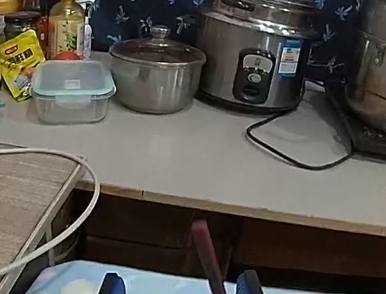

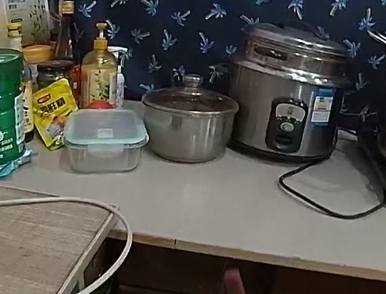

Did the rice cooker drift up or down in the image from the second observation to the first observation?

Up

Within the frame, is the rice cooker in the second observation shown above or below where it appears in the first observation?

Below

